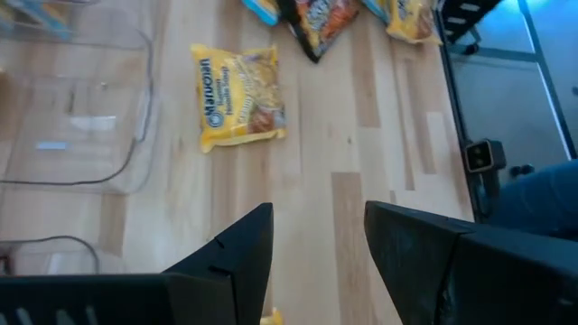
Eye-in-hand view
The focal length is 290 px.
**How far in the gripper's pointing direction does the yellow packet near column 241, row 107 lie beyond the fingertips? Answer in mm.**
roughly 291 mm

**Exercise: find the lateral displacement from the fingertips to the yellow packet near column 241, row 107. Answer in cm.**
7.7 cm to the left

